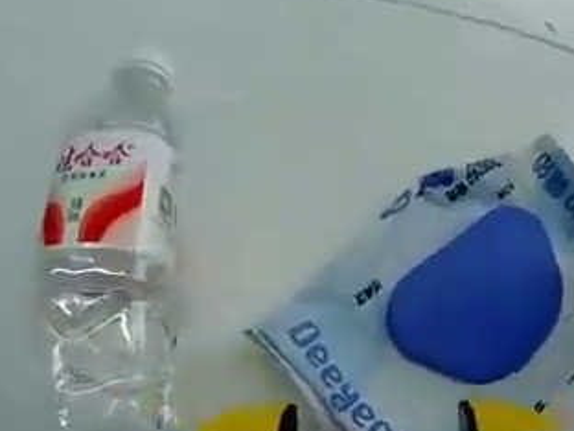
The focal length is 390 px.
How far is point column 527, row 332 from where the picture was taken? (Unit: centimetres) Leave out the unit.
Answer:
15.7
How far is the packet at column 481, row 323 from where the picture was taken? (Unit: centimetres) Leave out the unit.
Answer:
15.7
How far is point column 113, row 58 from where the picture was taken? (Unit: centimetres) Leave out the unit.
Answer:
23.1
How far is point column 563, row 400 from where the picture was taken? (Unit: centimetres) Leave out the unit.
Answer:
14.9
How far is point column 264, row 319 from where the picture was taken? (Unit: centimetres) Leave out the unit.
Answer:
16.4
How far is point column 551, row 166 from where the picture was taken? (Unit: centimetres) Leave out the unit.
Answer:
19.4
